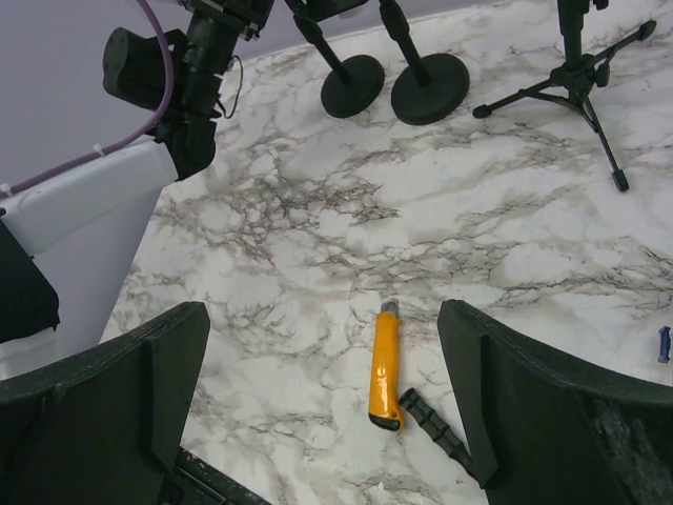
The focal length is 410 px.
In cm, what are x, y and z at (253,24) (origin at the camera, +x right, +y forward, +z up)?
(-9.9, 47.6, 26.8)

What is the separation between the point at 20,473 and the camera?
0.063m

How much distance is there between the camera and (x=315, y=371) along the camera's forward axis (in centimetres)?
51.5

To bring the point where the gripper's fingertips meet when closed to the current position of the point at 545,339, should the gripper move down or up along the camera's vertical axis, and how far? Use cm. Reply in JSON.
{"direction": "down", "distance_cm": 6.2}

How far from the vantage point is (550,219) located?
0.433 metres

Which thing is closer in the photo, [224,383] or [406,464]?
[406,464]

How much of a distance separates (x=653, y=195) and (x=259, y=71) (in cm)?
69.7

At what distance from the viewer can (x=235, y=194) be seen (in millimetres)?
719

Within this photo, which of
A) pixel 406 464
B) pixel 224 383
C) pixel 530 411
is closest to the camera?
pixel 530 411

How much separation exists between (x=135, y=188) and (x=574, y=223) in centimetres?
47.7

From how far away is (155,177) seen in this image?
0.477 meters

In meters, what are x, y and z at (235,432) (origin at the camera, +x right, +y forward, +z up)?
(-0.138, 0.545, -0.236)

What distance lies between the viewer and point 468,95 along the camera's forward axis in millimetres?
541

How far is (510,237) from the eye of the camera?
0.448 m

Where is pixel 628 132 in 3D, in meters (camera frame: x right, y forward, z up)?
(0.300, 0.423, 0.127)

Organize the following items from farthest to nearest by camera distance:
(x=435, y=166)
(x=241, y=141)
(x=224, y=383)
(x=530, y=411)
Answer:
1. (x=241, y=141)
2. (x=224, y=383)
3. (x=435, y=166)
4. (x=530, y=411)

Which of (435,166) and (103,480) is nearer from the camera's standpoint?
(103,480)

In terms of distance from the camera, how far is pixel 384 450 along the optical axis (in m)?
0.439

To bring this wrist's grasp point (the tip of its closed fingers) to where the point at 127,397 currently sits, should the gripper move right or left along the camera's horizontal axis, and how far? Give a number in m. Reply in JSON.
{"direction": "left", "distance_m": 0.042}

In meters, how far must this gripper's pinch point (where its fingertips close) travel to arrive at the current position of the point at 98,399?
0.080

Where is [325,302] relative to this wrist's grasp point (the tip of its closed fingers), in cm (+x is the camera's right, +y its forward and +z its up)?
(-1.2, 39.4, -4.3)

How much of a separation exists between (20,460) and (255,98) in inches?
31.79

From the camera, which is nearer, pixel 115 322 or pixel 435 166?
pixel 435 166

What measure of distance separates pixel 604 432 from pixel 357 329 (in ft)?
1.487

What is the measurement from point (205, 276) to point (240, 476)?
31.1 cm

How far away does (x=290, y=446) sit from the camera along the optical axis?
497 mm

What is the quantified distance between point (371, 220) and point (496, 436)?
46.2cm
